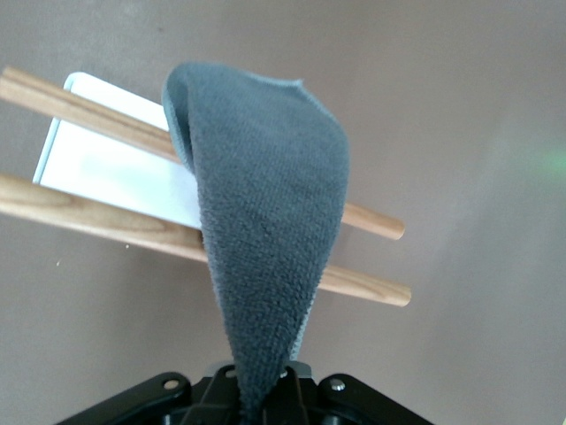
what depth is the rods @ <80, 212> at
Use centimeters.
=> 13.9 centimeters
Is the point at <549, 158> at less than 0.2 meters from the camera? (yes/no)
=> No
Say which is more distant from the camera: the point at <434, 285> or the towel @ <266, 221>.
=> The point at <434, 285>
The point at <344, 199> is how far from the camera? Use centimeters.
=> 14.0 centimeters
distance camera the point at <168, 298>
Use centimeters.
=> 28.9 centimeters
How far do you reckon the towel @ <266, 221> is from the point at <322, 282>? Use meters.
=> 0.087 meters
